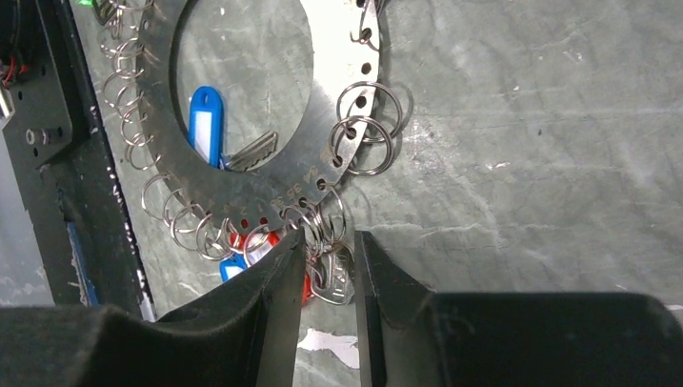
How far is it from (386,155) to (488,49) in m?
0.047

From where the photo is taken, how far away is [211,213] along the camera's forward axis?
0.641ft

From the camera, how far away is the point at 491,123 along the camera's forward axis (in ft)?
0.410

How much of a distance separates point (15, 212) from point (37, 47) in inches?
5.69

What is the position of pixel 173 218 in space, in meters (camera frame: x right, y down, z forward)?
(-0.088, 0.013, 0.218)

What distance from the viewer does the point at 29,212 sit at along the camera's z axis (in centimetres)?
30.9

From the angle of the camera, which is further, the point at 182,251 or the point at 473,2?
the point at 182,251

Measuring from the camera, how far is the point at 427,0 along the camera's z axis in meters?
0.130

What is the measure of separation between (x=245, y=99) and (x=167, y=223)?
3.47 inches

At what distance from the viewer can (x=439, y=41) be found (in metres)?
0.130

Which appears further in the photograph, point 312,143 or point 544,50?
point 312,143

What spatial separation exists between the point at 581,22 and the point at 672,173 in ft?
0.149

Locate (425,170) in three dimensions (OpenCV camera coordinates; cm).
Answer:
(2.8, -0.8, 13.9)

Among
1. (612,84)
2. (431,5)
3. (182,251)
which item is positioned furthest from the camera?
(182,251)

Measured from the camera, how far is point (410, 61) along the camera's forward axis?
0.137 meters

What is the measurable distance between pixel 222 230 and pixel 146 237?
0.071m

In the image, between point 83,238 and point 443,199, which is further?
point 83,238

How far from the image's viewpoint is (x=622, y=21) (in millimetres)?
104

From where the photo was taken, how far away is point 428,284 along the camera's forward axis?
0.144 meters

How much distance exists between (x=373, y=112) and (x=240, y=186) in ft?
0.234

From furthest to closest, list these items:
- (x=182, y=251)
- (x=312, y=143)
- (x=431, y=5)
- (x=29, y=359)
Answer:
1. (x=182, y=251)
2. (x=312, y=143)
3. (x=431, y=5)
4. (x=29, y=359)

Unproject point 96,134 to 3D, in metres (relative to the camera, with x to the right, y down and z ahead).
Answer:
(-0.148, -0.035, 0.249)

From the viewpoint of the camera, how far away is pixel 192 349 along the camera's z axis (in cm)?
4.5
